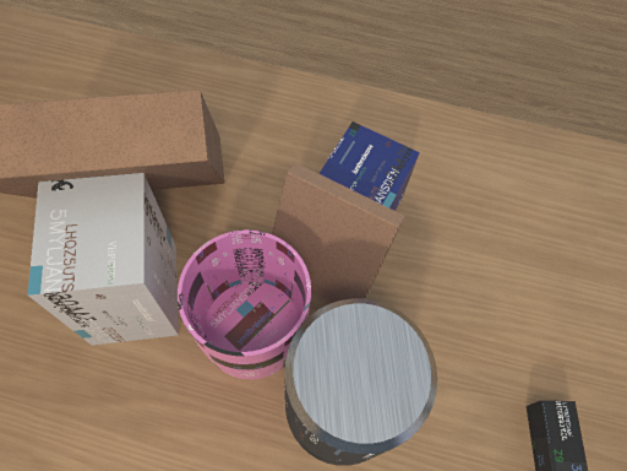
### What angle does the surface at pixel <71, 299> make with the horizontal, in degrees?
90°

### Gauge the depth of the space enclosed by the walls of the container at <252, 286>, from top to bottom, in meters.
0.07m

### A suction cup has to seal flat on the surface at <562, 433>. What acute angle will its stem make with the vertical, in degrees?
0°

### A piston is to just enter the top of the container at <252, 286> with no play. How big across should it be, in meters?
0.07m

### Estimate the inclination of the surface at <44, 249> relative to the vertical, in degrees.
90°

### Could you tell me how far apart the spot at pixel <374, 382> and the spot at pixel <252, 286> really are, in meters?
0.15m

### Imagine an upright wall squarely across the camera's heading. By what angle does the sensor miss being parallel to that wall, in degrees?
64°

